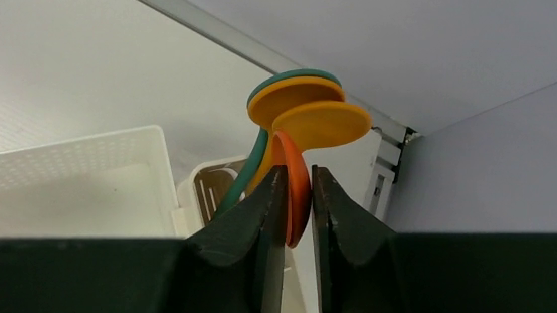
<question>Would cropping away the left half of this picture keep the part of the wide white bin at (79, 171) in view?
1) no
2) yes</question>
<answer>1</answer>
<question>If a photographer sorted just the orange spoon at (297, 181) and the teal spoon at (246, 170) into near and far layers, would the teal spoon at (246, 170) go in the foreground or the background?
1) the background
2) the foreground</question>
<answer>1</answer>
